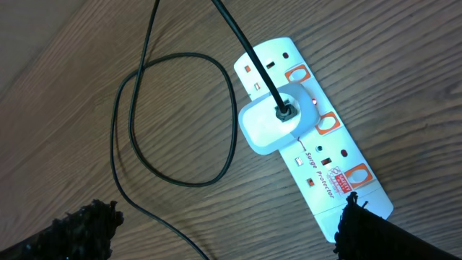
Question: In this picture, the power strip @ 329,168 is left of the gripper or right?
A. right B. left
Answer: A

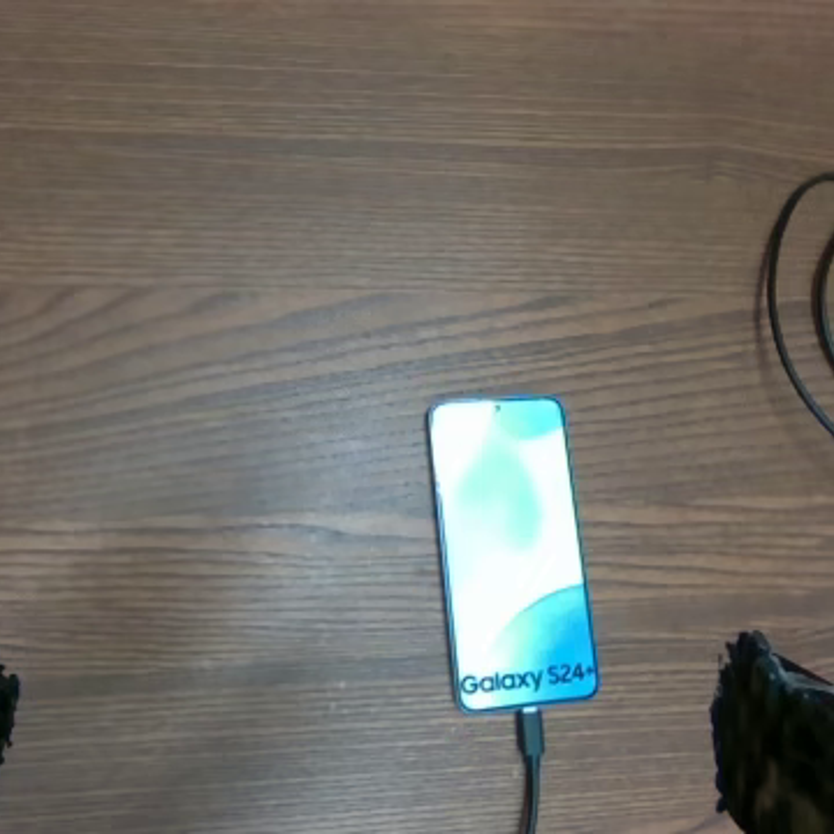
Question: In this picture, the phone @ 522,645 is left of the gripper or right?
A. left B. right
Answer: B

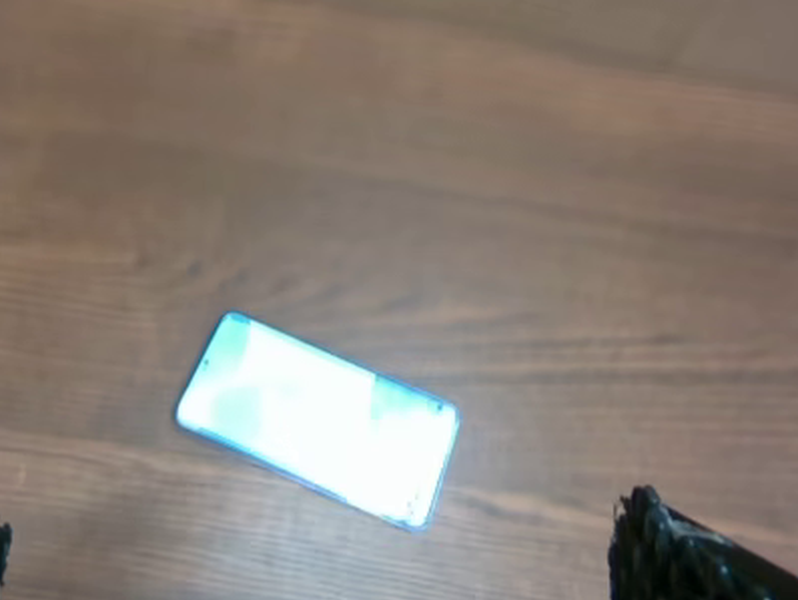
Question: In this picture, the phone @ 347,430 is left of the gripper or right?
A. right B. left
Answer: A

